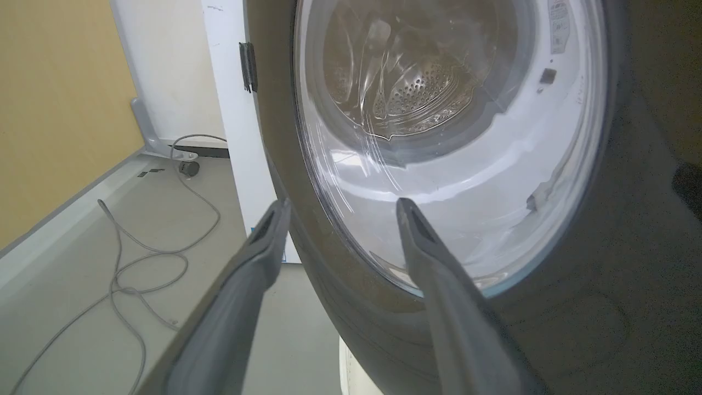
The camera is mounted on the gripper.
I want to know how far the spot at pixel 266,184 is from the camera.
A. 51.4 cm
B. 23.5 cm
A
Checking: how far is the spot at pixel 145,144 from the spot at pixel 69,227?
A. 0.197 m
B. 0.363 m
B
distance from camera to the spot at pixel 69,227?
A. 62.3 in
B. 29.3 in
B
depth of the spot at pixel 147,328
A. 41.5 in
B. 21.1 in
B
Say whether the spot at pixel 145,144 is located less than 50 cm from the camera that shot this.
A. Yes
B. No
B
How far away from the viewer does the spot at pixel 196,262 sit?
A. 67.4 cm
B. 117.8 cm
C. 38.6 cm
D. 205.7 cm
A
